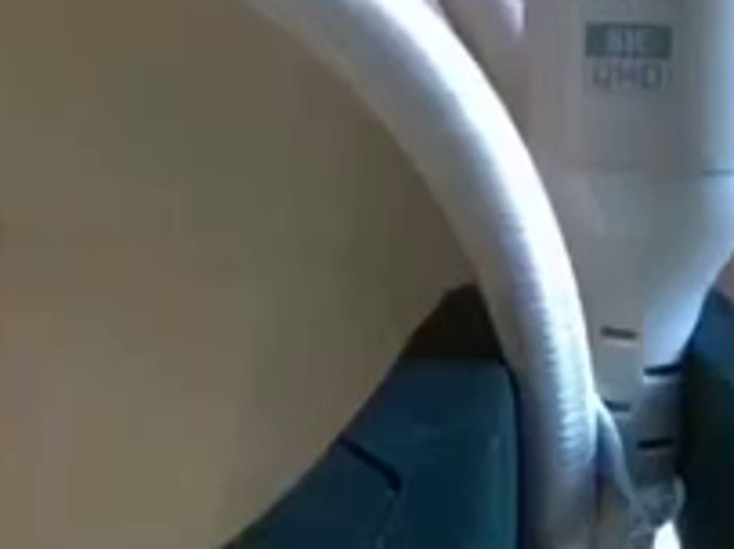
Is the spot at <620, 59> at a shallower depth than the spot at <12, 81>? True or false?
True.
How much distance separates the camera from the spot at <153, 471>?
Approximately 12.8 cm.
Compute the depth of the spot at <388, 287> in camera coordinates.
Approximately 11.5 cm.
What is the depth value of the spot at <305, 297>?
Approximately 11.8 cm.
